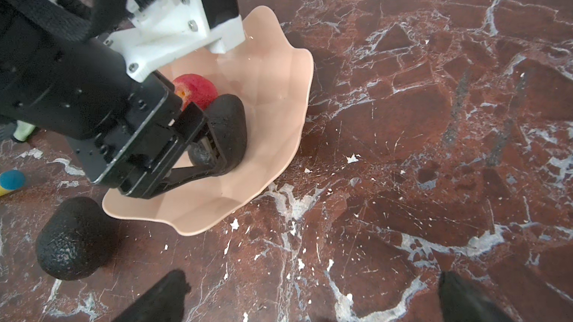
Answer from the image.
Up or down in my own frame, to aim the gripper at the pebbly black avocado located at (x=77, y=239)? down
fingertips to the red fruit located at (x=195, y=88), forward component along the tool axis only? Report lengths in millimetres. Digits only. 221
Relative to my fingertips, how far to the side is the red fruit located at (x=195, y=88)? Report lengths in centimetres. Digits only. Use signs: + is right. -12.5
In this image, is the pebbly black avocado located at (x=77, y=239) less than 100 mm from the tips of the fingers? No.
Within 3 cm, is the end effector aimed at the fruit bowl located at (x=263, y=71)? No.
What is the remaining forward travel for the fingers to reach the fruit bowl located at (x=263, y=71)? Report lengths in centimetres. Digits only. 26.0
